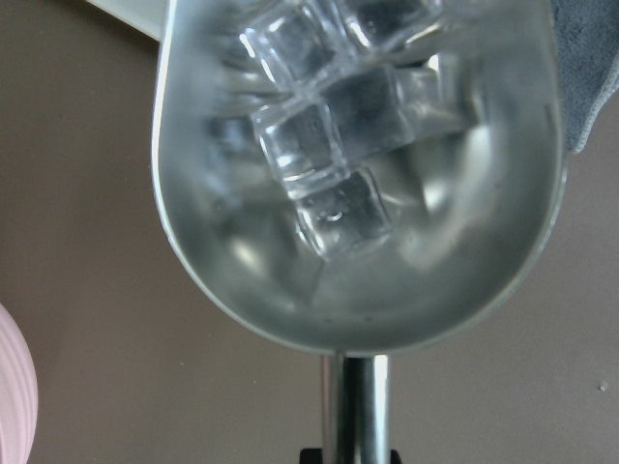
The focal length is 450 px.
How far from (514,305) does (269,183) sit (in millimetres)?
257

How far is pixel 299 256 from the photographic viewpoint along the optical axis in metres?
0.108

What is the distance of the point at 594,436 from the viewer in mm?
323

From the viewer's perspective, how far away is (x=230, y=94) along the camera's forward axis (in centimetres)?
11.3

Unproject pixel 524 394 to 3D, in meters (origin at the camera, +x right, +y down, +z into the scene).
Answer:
(0.151, 0.116, 0.316)

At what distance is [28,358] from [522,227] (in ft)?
0.850

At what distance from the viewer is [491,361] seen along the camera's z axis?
12.25 inches

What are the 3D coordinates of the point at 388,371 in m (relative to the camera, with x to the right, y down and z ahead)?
(0.052, 0.096, 0.303)

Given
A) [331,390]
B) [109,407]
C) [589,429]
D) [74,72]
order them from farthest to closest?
[589,429] > [109,407] > [74,72] > [331,390]

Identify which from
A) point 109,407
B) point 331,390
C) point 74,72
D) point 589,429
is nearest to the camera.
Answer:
point 331,390

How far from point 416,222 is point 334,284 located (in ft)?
0.084

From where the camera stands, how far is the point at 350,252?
0.354 feet

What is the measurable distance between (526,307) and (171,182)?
279mm

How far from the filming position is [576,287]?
0.309 m

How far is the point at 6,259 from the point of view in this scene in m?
0.283

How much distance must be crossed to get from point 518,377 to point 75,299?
305mm

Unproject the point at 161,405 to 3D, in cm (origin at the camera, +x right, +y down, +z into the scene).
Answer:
(-10.0, 11.8, 30.0)

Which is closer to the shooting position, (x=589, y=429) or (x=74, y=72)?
(x=74, y=72)

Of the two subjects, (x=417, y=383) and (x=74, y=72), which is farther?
(x=417, y=383)

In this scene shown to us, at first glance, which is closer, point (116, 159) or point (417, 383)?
point (116, 159)

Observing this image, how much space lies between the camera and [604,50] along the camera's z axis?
0.280 m

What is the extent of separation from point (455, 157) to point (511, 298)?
22.8 cm

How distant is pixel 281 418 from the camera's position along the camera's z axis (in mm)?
306
